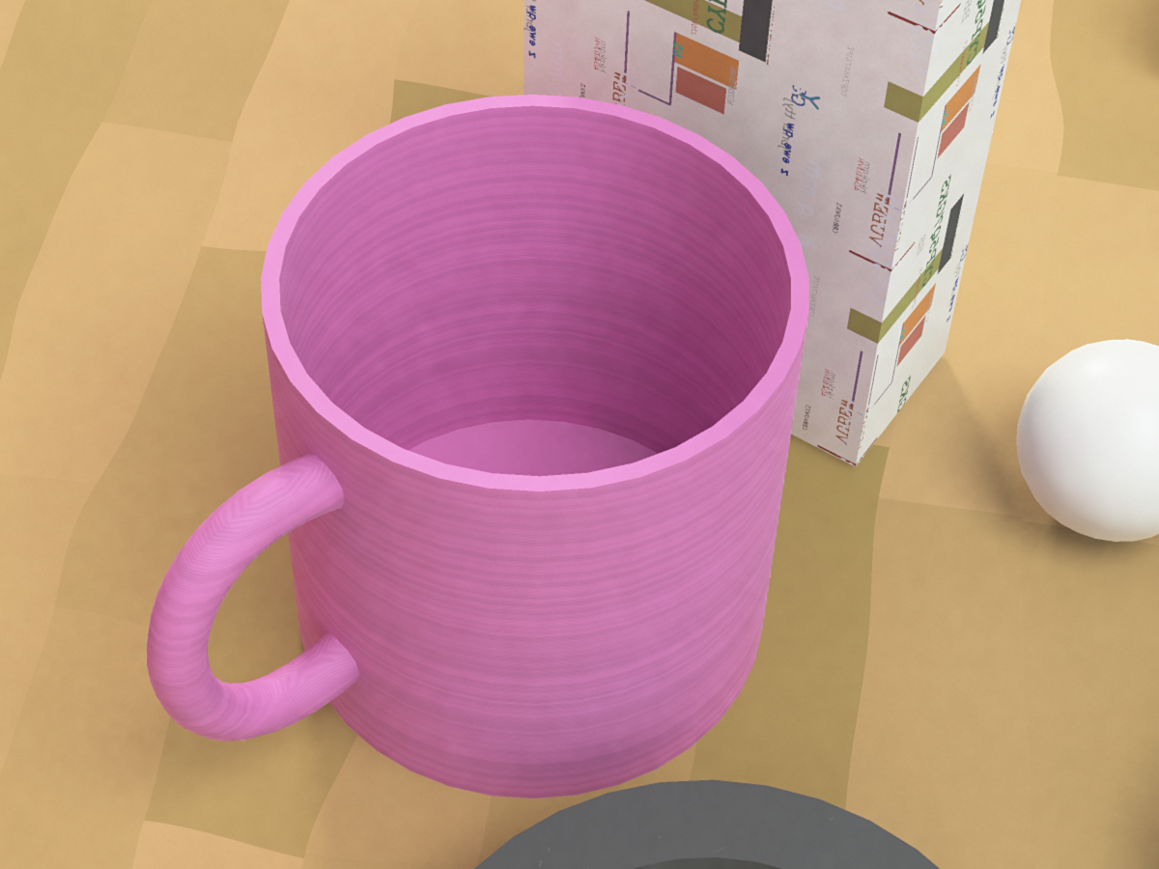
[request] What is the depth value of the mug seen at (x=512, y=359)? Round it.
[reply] About 46 cm.
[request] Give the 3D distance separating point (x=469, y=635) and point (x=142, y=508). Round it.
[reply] It comes to 11 cm.
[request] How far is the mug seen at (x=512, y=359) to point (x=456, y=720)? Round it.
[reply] Looks like 9 cm.
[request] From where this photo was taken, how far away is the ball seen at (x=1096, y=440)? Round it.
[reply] 44 cm, roughly.
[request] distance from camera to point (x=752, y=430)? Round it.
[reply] It's roughly 37 cm from the lens.
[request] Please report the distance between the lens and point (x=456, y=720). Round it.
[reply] It's 41 cm away.
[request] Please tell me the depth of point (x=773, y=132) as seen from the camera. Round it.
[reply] Somewhere near 42 cm.
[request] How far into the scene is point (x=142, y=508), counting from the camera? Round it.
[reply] Looks like 46 cm.
